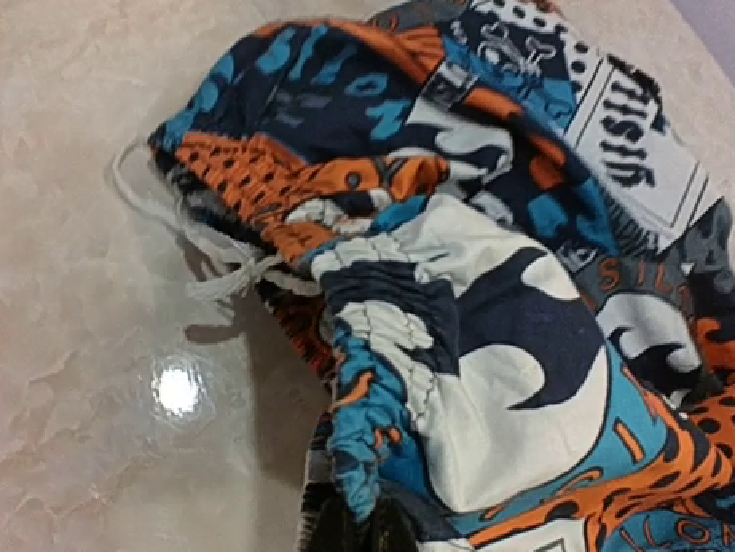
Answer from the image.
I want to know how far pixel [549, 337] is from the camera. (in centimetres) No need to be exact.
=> 14 centimetres
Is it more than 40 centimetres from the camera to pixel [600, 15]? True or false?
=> true
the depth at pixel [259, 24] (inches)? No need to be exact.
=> 13 inches
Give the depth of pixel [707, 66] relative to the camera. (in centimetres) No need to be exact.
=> 58 centimetres
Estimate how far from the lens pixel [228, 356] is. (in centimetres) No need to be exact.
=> 25 centimetres
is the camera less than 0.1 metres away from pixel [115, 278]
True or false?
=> false
